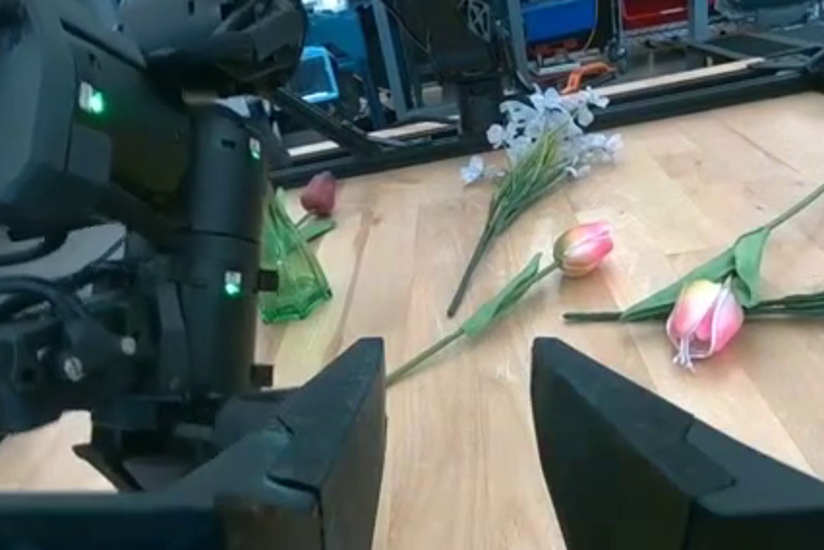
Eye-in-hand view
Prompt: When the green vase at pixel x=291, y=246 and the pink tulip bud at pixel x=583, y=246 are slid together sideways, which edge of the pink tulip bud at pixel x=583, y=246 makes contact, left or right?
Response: left

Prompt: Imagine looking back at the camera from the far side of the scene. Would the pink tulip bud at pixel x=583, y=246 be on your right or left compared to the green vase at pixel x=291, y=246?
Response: left

